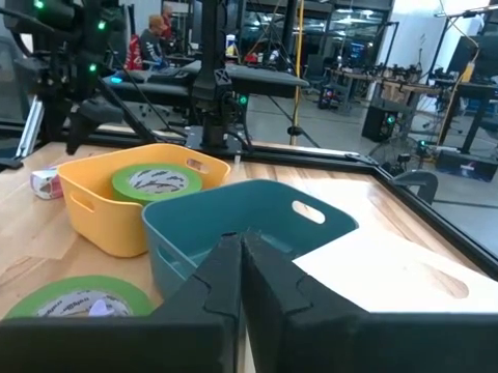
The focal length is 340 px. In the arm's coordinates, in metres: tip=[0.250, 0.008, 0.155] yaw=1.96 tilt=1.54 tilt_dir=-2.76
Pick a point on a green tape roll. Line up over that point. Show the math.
Green tape roll: pixel (148, 182)
Where the gripper would land: below the image
Error right in the image ≈ -0.077 m
Error up in the image ≈ 0.310 m
Image right, in the arm's axes = (cos(yaw), sin(yaw)) = (cos(1.96), sin(1.96)) = (-0.379, 0.925)
Image up, in the arm's axes = (-sin(yaw), cos(yaw)) = (-0.925, -0.379)
Move = error right × image right + error up × image up = -0.077 × (-0.379, 0.925) + 0.310 × (-0.925, -0.379) = (-0.258, -0.189) m
Target = tip + move = (0.250, 0.008) + (-0.258, -0.189) = (-0.008, -0.181) m
Distance to move = √((-0.258)² + (-0.189)²) = 0.320 m
Already lined up (within 0.02 m)? 0.320 ≥ 0.02, so no
